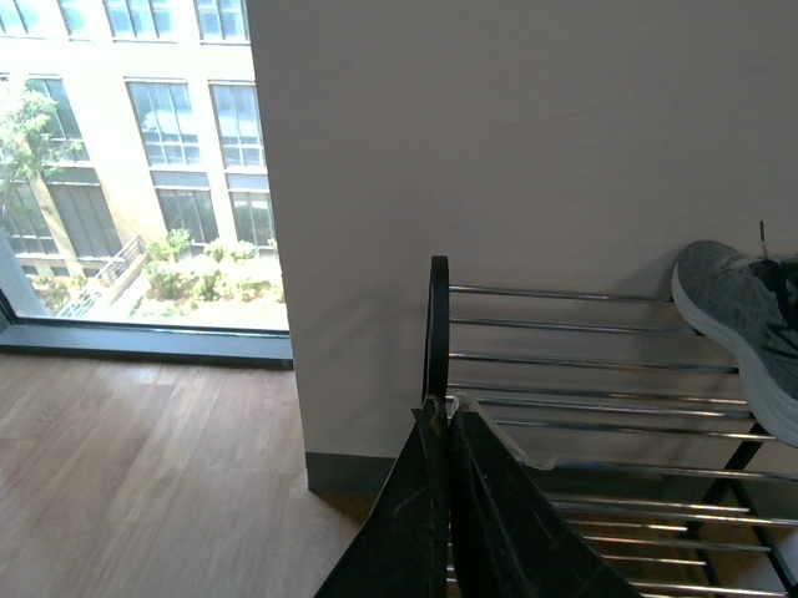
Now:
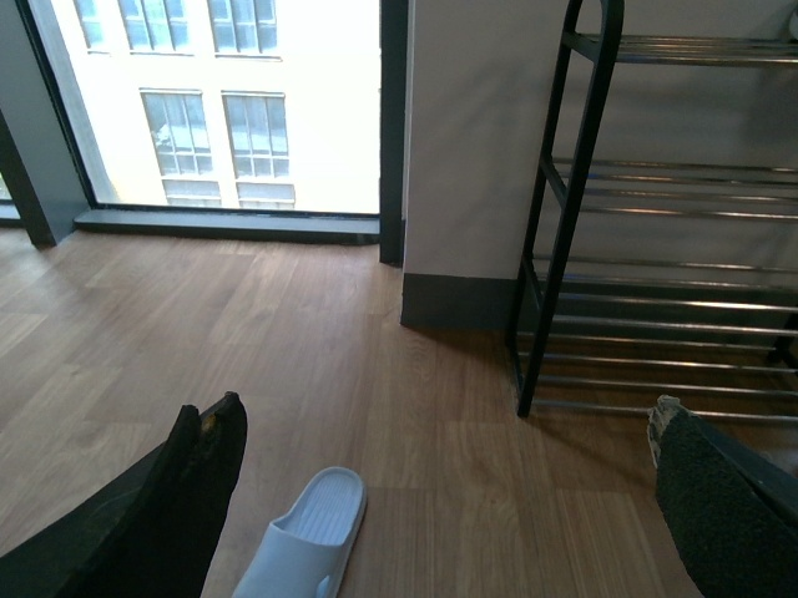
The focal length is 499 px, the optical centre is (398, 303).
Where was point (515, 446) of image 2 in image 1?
hidden
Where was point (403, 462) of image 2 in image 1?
hidden
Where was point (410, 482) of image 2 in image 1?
hidden
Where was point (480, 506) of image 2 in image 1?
hidden
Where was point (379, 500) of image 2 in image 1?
hidden
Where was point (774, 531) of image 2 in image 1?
on the gripper
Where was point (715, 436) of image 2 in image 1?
on the gripper
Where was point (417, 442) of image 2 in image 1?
hidden
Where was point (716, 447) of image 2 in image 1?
on the gripper
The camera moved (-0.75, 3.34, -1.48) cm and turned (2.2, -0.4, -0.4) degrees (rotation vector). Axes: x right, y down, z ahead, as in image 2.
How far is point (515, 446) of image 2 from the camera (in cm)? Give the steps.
In image 1: hidden, so can't triangulate
Depth by eye ≈ 73.2 cm
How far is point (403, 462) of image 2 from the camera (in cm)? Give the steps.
In image 1: hidden, so can't triangulate
Depth by eye ≈ 71.0 cm
